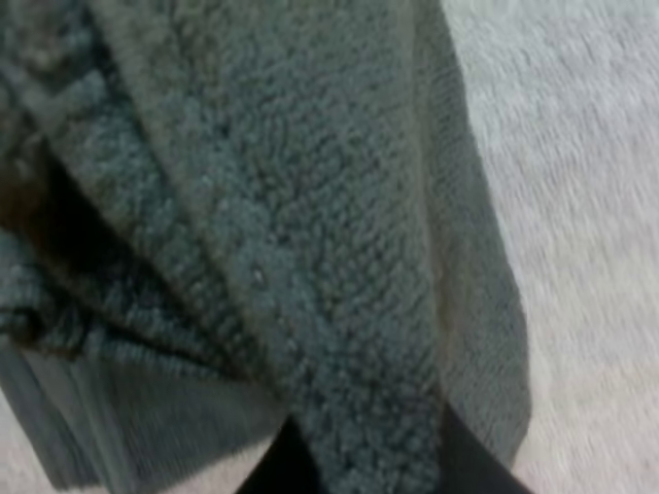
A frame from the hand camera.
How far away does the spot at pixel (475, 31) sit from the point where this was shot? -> About 0.209 metres
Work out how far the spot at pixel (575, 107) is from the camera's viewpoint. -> About 0.224 metres
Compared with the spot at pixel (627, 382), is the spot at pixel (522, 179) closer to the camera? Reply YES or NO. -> YES
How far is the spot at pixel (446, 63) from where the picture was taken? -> About 0.197 metres
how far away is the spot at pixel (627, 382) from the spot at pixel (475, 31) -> About 0.160 metres
